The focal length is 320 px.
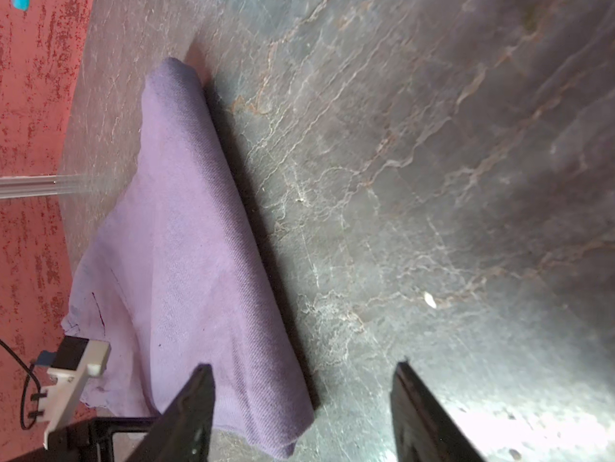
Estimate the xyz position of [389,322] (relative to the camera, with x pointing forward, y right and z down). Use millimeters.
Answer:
(155, 38, 39)

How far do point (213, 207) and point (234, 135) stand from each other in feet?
0.160

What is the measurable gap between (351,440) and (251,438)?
5.8cm

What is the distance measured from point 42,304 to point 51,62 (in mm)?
528

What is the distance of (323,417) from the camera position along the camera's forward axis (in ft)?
0.649

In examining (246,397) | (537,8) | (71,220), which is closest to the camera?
(537,8)

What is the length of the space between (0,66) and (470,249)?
688 millimetres

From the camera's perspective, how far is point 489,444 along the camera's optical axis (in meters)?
0.132

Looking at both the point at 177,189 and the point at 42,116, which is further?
the point at 42,116

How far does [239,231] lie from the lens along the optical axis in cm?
20.5

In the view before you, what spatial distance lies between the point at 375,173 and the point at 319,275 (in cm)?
6.3

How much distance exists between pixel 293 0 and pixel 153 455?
183mm

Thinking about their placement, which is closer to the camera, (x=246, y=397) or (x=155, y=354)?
(x=246, y=397)

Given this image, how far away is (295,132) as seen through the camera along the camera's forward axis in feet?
0.579

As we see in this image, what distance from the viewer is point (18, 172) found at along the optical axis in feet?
2.453

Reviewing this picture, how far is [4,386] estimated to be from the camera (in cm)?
67.8

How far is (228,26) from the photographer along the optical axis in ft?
0.669

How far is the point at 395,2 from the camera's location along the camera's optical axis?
12.6 centimetres

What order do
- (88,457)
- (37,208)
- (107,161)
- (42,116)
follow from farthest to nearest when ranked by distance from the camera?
(37,208) → (42,116) → (107,161) → (88,457)

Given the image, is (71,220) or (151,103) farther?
(71,220)

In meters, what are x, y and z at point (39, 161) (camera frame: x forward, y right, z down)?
(0.739, -0.639, -0.156)

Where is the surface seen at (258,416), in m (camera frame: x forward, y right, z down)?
(0.186, -0.027, 0.094)

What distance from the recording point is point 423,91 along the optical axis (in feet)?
0.410
